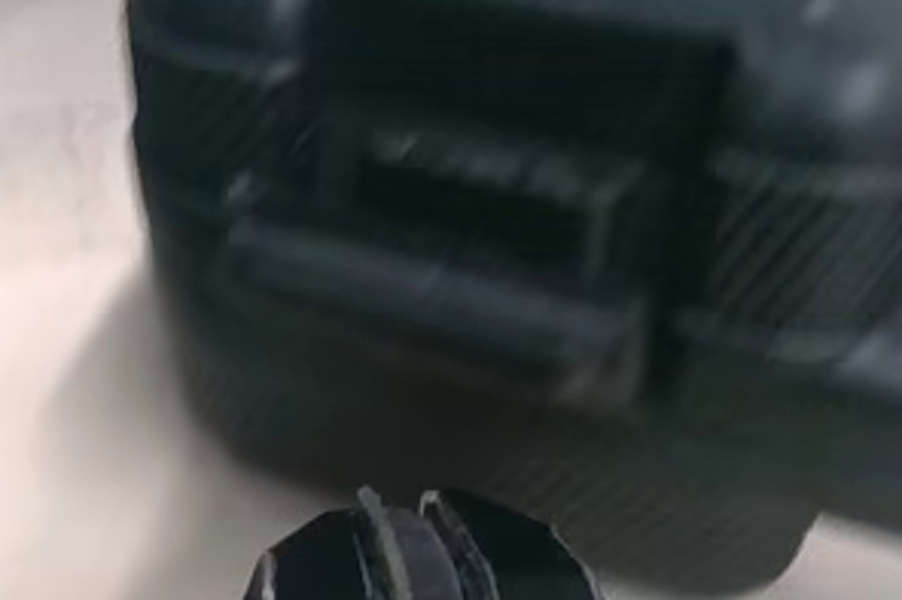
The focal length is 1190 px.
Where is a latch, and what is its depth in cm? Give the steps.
Pixel: (464, 245)
Edge pixels: (419, 361), (518, 3)
Apparent size = √((518 - 419)² + (361 - 3)²) = 371 px
Real size ≈ 3.0 cm
Distance = focal length × real size / apparent size = 1190 × 3.0 / 371 = 9.6 cm
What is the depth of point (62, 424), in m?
0.14
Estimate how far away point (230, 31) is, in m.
0.10
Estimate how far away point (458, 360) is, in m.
0.10
